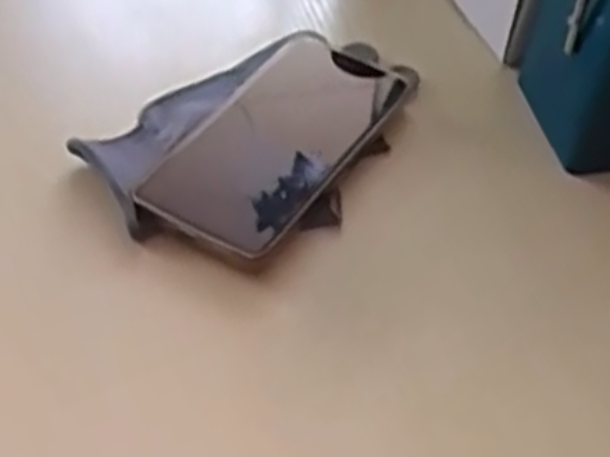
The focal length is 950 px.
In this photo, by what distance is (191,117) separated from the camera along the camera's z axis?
540 mm

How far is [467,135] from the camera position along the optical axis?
55.6cm

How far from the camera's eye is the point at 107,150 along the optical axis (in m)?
0.513

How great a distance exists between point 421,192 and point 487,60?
0.420 feet

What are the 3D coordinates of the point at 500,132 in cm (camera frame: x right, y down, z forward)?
(11.4, -5.5, 55.8)

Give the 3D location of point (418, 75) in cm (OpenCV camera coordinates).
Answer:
(6.8, -8.9, 57.2)

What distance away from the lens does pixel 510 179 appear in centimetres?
53.4

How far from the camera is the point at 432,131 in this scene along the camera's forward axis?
1.815ft

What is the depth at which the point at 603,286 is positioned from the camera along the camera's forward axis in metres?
0.488

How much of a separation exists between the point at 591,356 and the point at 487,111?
179mm

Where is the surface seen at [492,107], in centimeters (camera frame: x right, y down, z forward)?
(11.2, -7.1, 57.2)

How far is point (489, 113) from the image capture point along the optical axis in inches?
22.40

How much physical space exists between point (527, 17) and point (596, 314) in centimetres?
19.7

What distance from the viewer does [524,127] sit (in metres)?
0.561

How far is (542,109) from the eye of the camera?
560mm
